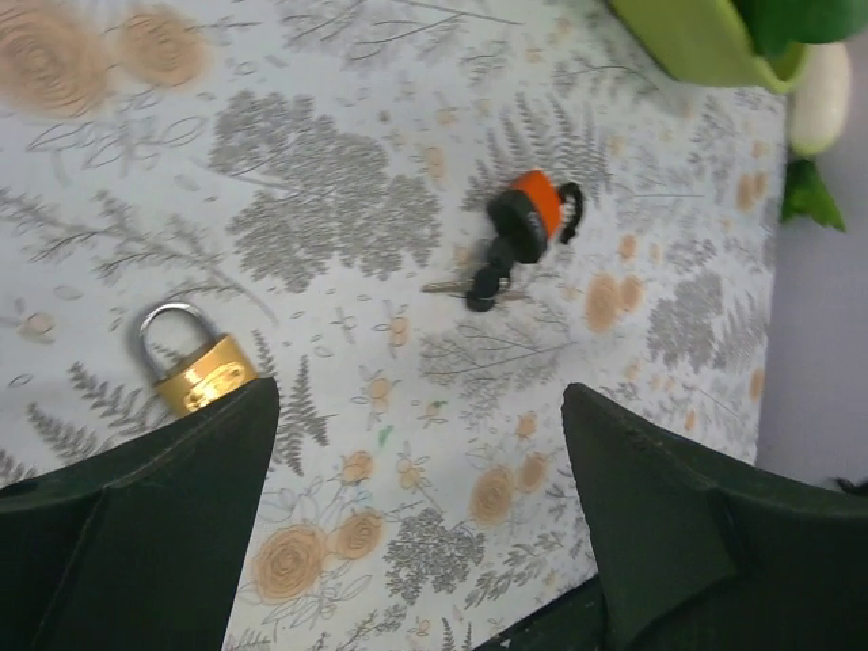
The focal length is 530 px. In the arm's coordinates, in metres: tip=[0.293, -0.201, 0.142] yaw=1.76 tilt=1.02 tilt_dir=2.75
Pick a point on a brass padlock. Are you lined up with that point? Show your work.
Brass padlock: at (194, 385)
Where the gripper would land if lowered vertically: (250, 354)
Gap right in the picture ~ -0.025 m
Gap up in the picture ~ -0.010 m
Picture right, in the arm's axes = (cos(yaw), sin(yaw)) = (cos(1.76), sin(1.76)) = (-0.188, 0.982)
Picture up, in the arm's axes = (-sin(yaw), cos(yaw)) = (-0.982, -0.188)
Move = gap right * picture right + gap up * picture up = -0.025 * (-0.188, 0.982) + (-0.010) * (-0.982, -0.188) = (0.015, -0.023) m
Target = tip + move = (0.293, -0.201) + (0.015, -0.023) = (0.308, -0.224) m
Distance to move = sqrt(0.015**2 + (-0.023)**2) = 0.027 m
Lined up (within 0.02 m)? 0.027 >= 0.02, so no
